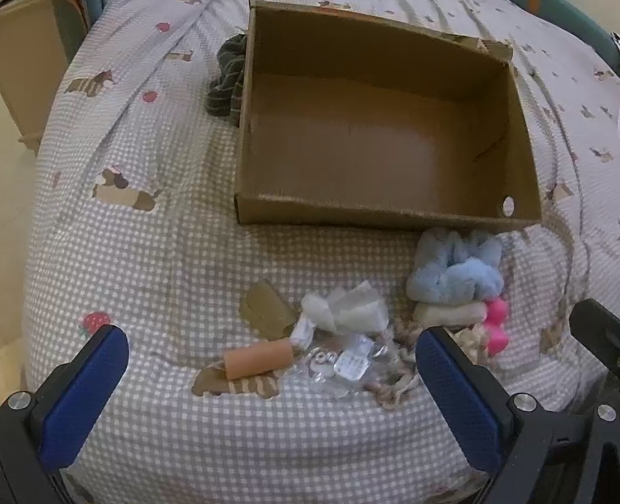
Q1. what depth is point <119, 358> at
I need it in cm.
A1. 9.7 cm.

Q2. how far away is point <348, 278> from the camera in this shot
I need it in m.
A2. 0.294 m.

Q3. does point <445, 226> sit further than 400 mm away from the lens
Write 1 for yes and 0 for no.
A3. 0

